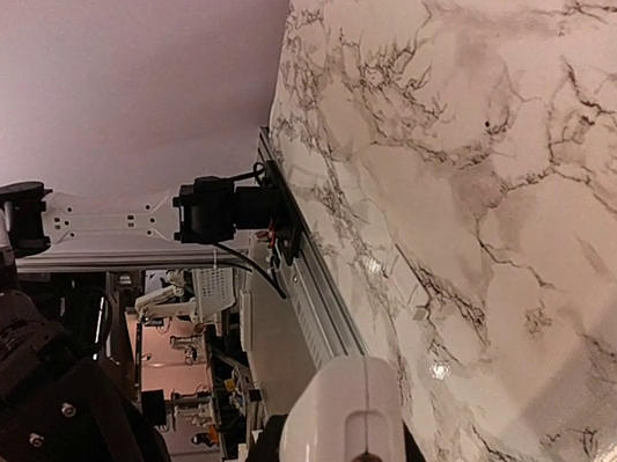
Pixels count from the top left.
Looking through the camera, pixel (471, 410) is about 196 millimetres away.
The camera sees pixel (287, 79) at a depth of 547 millimetres.
The camera is separated from pixel (89, 302) by 966 millimetres.
The range from the camera to pixel (555, 192) is 147 millimetres.
Pixel (134, 75) has a depth from the camera of 597 millimetres.
The nearer to the camera, of pixel (146, 395) and pixel (560, 332), is pixel (560, 332).
